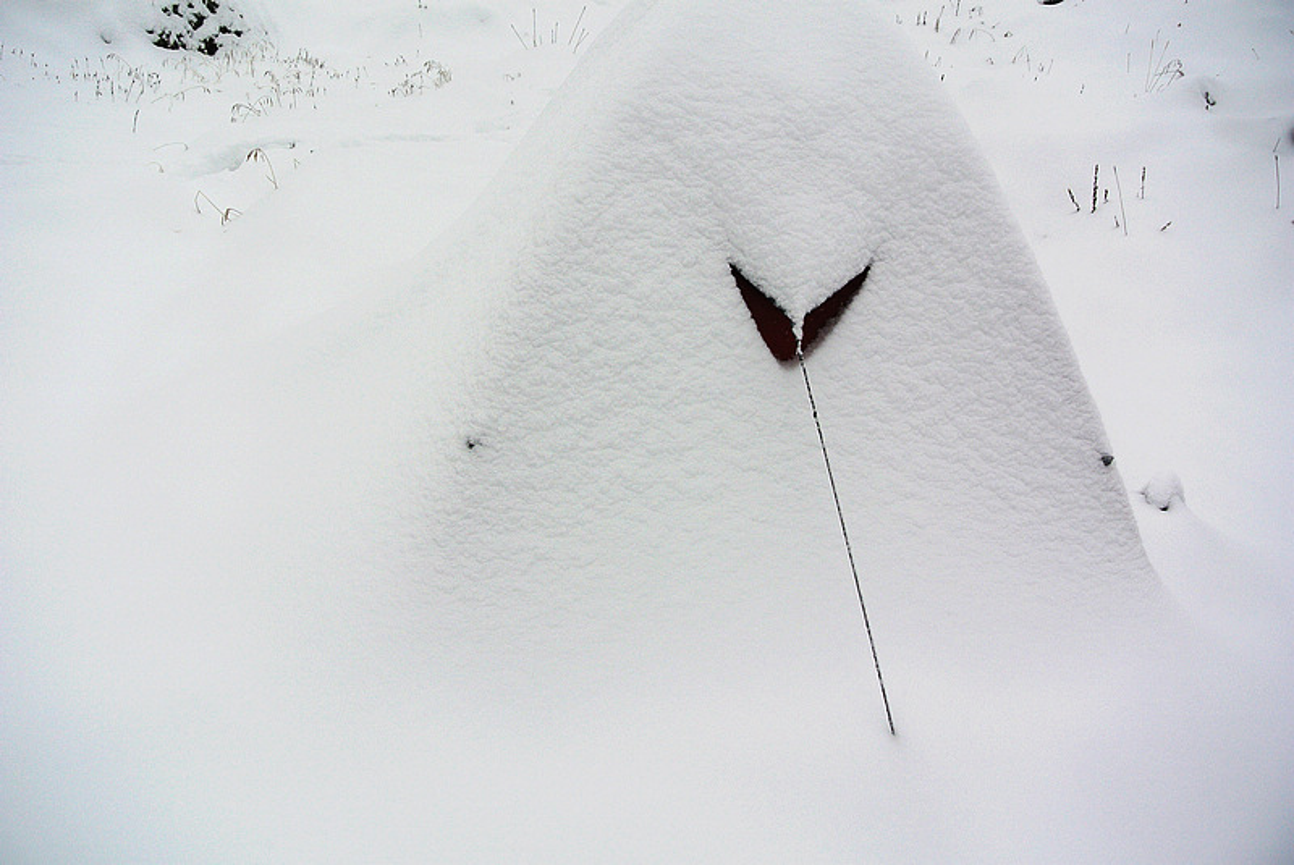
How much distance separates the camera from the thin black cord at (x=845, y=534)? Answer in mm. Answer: 1454mm
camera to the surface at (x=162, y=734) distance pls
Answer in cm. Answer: 134.6cm
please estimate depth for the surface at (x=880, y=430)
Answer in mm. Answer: 1498mm
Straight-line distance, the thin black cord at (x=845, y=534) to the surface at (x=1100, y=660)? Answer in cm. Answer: 58.3cm
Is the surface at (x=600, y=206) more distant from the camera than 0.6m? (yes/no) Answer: Yes
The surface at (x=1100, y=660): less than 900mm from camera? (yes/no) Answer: No
